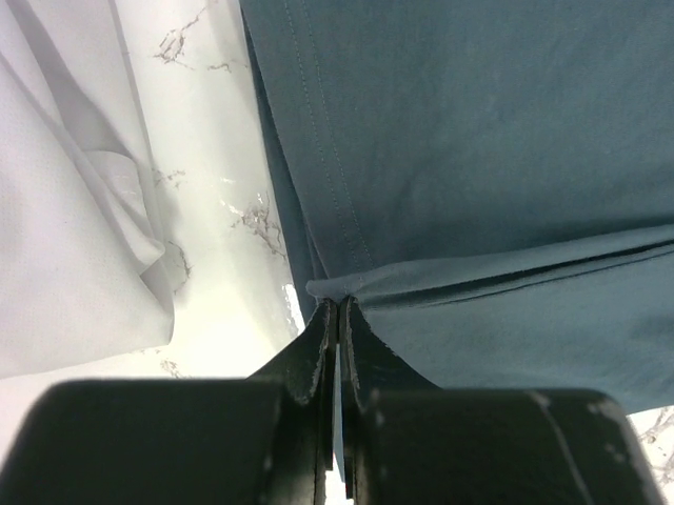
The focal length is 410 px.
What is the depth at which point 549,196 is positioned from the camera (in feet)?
0.509

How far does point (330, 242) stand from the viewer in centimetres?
15.1

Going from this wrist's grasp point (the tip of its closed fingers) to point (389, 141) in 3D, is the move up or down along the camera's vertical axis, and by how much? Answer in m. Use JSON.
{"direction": "up", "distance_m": 0.058}

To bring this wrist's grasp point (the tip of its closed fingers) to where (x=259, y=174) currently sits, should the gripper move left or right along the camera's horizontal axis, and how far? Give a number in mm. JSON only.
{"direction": "left", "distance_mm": 33}

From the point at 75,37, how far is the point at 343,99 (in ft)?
0.310

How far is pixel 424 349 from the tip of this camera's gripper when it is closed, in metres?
0.045

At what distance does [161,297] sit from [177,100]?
7.8 cm

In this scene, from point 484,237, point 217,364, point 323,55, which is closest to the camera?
point 323,55

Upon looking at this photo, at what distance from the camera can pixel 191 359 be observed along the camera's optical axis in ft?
0.647

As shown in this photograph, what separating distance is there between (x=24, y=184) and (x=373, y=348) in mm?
122

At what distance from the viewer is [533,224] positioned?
157 mm

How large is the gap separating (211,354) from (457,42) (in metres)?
0.167

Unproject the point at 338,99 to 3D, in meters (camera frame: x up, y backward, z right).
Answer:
(0.052, -0.138, -0.001)

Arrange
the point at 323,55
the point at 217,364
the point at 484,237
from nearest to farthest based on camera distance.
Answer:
the point at 323,55 < the point at 484,237 < the point at 217,364

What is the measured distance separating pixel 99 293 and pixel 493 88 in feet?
0.512

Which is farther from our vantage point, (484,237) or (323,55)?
(484,237)

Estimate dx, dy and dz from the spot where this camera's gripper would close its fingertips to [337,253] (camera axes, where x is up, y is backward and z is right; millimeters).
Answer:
(19, -3, 0)

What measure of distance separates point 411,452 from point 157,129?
0.168m

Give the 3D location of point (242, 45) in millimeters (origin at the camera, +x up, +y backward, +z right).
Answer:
(80, -157, -38)

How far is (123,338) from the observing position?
0.156m

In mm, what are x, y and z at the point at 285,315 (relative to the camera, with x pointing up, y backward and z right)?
(-29, -194, -27)

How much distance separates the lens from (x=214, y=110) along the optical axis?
0.164 metres

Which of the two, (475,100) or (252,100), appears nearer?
(475,100)

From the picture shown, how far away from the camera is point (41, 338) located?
150 millimetres

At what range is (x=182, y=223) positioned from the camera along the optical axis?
6.95 inches

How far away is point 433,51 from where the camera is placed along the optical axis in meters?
0.136
